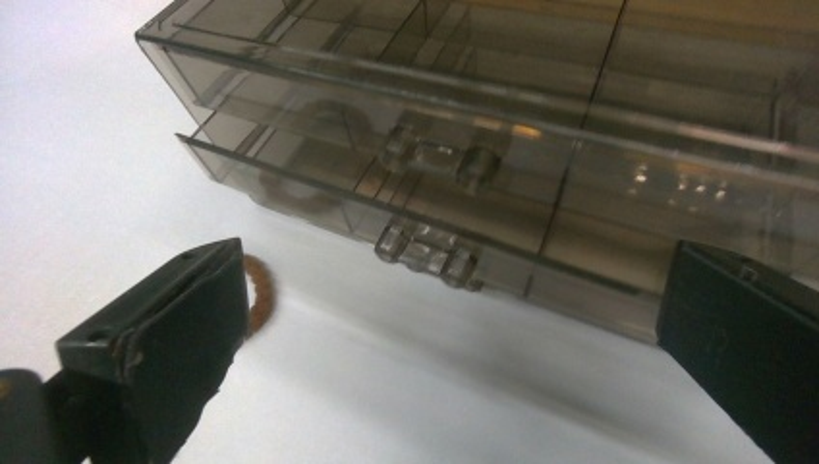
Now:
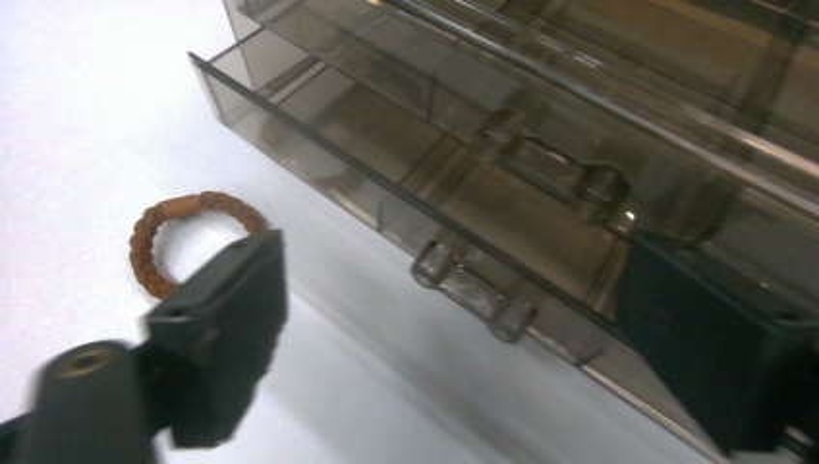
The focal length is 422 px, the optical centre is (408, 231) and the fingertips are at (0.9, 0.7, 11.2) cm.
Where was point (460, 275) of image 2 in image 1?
[414, 247]
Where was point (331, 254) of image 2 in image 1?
[324, 276]
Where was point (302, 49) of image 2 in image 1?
[251, 121]
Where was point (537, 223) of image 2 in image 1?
[483, 202]
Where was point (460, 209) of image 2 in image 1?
[416, 209]
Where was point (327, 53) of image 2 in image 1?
[271, 120]
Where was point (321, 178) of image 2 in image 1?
[297, 205]
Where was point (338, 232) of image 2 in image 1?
[326, 257]
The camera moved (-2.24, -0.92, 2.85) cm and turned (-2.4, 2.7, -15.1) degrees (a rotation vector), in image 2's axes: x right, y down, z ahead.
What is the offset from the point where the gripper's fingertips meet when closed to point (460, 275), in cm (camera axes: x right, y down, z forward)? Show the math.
In image 1: (414, 247)
Lens distortion: small
Corrected for the turn = (414, 247) rotated by (2.4, -2.7, 15.1) degrees = (392, 228)
Disparity in x = 392 − 460 = -68 px
Pixels from centre = 392 − 408 = -16 px
Depth = (focal length × move right − pixels from centre × move ahead) / disparity = (422 × (-2.24) − (-16) × 2.85) / (-68) = (-945.28 − (-45.6)) / (-68) = -899.68 / (-68) = 13.2 cm
Right of the camera = (x − centre x) × depth / focal length = (460 − 408) × 13.2 / 422 = 1.6 cm
Down from the camera = (y − centre y) × depth / focal length = (275 − 231) × 13.2 / 422 = 1.4 cm
Offset = (right, down, depth) − fingertips = (1.6, 1.4, 13.2) − (0.9, 0.7, 11.2) = (0.7, 0.7, 2.0) cm
Would closing now pinch that exact spot? no
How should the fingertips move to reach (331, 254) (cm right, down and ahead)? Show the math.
In image 1: (324, 276)
Lens distortion: small
Corrected for the turn = (324, 276) rotated by (2.4, -2.7, 15.1) degrees = (297, 233)
Disparity in x = 297 − 331 = -34 px
Pixels from centre = 297 − 408 = -111 px
Depth = (focal length × move right − pixels from centre × move ahead) / disparity = (422 × (-2.24) − (-111) × 2.85) / (-34) = (-945.28 − (-316.35)) / (-34) = -628.93 / (-34) = 18.5 cm
Right of the camera = (x − centre x) × depth / focal length = (331 − 408) × 18.5 / 422 = -3.4 cm
Down from the camera = (y − centre y) × depth / focal length = (254 − 231) × 18.5 / 422 = 1.0 cm
Offset = (right, down, depth) − fingertips = (-3.4, 1.0, 18.5) − (0.9, 0.7, 11.2) = (-4.3, 0.3, 7.3) cm
Would closing now pinch that exact spot? no
